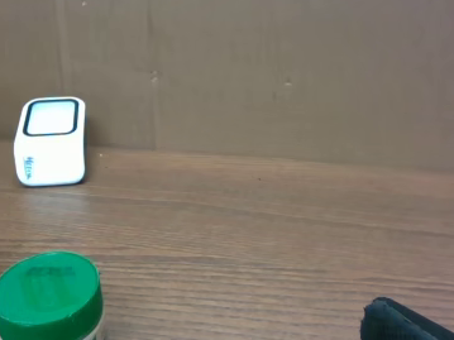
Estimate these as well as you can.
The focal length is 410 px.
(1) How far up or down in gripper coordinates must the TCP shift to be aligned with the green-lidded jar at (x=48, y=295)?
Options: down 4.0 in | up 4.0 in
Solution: down 4.0 in
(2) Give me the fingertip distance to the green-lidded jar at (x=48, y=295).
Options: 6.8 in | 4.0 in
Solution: 6.8 in
